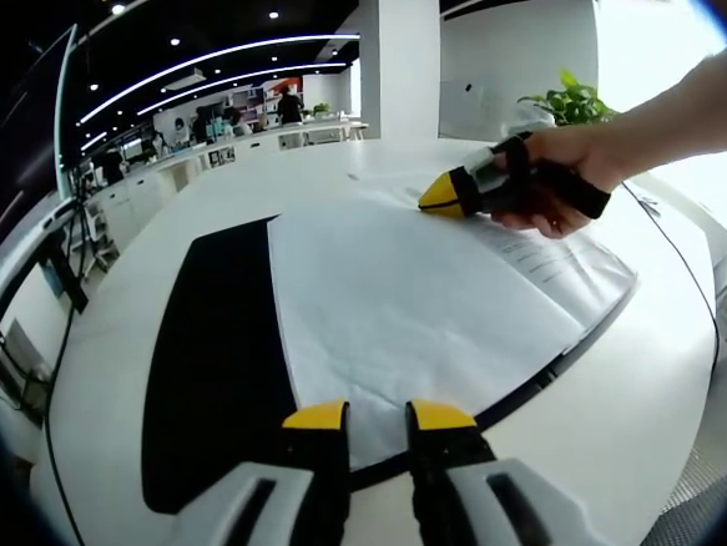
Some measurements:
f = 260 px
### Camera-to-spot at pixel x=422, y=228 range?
25.8 centimeters

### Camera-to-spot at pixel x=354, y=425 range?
11.1 centimeters

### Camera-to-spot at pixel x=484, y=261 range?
20.5 centimeters

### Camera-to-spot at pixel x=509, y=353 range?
13.3 centimeters

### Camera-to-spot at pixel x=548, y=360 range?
12.3 centimeters

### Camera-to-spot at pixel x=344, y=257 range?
23.1 centimeters

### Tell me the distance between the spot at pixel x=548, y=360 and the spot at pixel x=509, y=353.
2.7 centimeters

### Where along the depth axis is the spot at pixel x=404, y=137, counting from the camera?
102.7 centimeters

